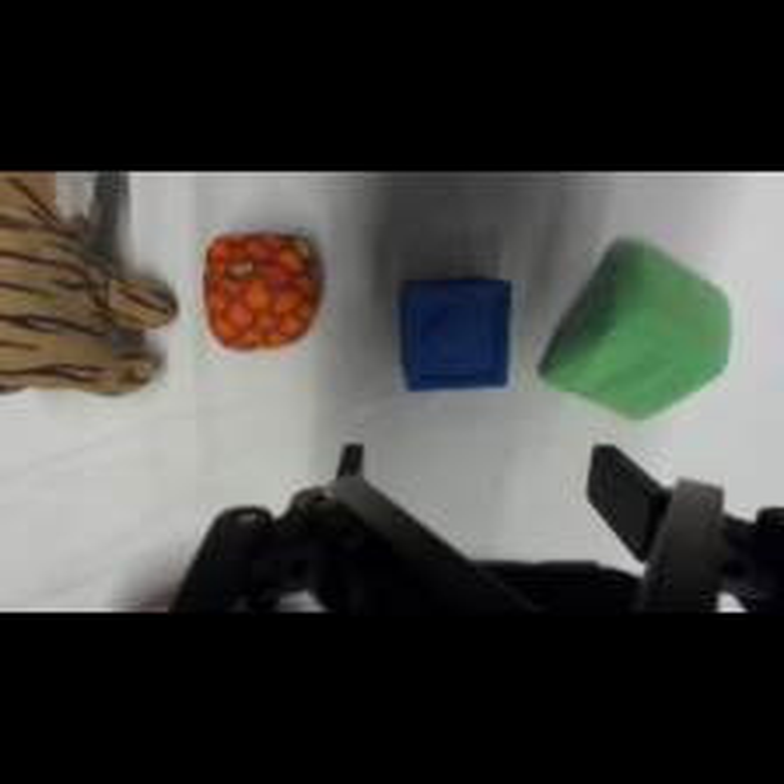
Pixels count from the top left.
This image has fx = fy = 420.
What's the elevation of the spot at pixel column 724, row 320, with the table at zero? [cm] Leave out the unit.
2.5
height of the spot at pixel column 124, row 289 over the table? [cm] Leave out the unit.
2.7
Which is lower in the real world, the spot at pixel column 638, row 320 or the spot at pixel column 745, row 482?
spot at pixel column 745, row 482
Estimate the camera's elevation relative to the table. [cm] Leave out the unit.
27.1
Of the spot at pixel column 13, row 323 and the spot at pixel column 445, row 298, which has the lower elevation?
spot at pixel column 445, row 298
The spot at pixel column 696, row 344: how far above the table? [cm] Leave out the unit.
4.4
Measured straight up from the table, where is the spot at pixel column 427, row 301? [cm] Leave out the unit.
4.6
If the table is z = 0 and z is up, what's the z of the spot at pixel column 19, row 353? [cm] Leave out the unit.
7.2
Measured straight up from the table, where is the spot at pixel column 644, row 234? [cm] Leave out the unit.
0.0
